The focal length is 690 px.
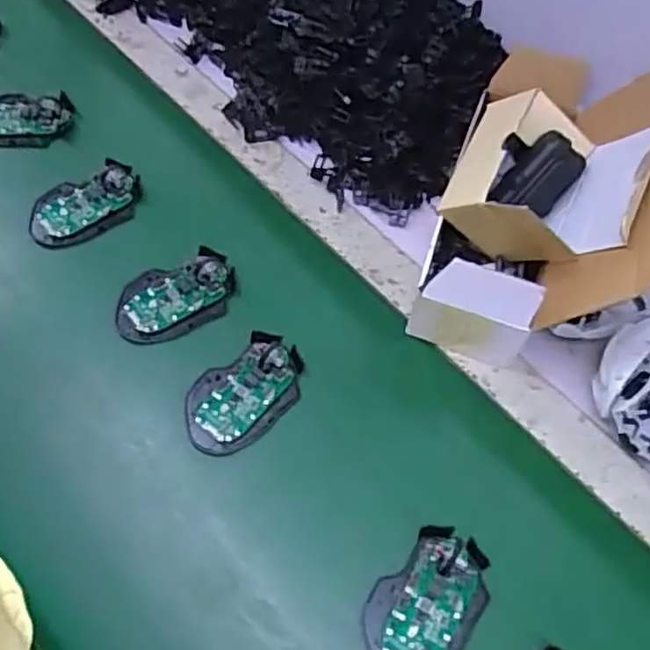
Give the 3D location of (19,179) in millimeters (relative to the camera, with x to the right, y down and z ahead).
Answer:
(-316, -151, 701)

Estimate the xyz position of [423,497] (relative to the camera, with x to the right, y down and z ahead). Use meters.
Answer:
(0.079, 0.137, 0.562)

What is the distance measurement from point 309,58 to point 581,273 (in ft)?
1.219

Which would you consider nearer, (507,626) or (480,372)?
(507,626)

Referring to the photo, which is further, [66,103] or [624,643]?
[66,103]

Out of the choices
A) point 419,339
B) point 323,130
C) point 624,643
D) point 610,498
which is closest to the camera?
point 624,643

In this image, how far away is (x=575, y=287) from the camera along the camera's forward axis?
54.7cm

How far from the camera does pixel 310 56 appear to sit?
0.728 meters

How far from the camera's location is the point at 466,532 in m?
0.554

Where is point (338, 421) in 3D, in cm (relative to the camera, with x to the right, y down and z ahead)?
(1.1, 8.1, 59.3)

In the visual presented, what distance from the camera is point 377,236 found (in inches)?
27.25

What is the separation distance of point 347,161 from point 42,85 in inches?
13.95

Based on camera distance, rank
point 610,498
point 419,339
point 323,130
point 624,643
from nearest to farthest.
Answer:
point 624,643 < point 610,498 < point 419,339 < point 323,130

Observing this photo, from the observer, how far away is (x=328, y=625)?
0.517 metres

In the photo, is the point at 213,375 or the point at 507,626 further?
the point at 213,375

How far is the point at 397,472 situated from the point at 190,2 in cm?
61.0

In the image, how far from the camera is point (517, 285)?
535 millimetres

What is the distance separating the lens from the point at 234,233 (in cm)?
67.3

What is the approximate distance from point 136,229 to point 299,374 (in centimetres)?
22.5

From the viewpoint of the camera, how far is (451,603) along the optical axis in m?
0.522

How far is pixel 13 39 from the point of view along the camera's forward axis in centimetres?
79.8

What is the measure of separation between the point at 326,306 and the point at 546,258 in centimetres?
19.9

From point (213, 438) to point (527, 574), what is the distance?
26.8 centimetres
